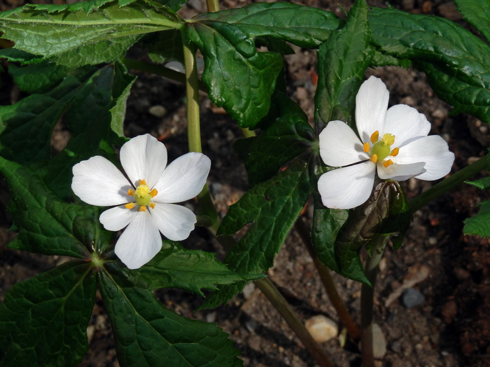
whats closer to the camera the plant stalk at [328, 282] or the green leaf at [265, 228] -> The closer one is the green leaf.
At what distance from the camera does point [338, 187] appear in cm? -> 23.4 cm or so.
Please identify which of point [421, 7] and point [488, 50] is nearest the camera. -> Going with point [488, 50].
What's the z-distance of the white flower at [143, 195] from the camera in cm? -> It's roughly 24.2 cm from the lens.
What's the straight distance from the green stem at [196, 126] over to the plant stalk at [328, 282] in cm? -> Close to 10.7 cm.
